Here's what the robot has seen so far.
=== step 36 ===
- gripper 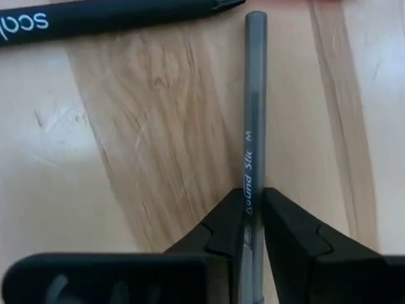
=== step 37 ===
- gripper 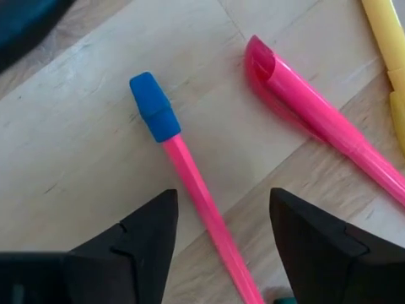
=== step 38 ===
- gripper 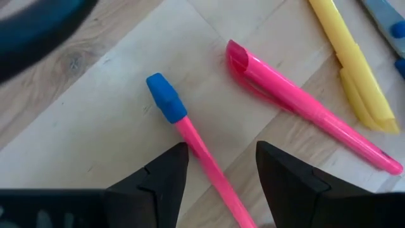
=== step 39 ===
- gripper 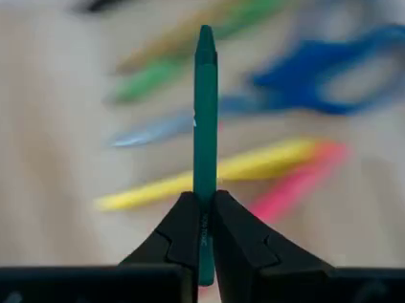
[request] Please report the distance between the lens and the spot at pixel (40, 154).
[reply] 0.193 metres
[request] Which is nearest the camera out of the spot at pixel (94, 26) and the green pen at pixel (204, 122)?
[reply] The green pen at pixel (204, 122)
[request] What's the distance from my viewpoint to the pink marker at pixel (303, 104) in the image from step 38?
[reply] 0.114 metres
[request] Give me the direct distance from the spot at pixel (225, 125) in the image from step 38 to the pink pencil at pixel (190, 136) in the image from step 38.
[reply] 0.021 metres
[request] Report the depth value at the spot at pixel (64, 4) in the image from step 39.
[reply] 0.194 metres
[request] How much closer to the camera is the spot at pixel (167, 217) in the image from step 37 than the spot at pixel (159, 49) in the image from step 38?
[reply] 0.022 metres
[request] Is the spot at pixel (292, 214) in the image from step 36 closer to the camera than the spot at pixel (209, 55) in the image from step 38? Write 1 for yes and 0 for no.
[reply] 1
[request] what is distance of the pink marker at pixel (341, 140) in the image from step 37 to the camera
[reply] 0.116 metres
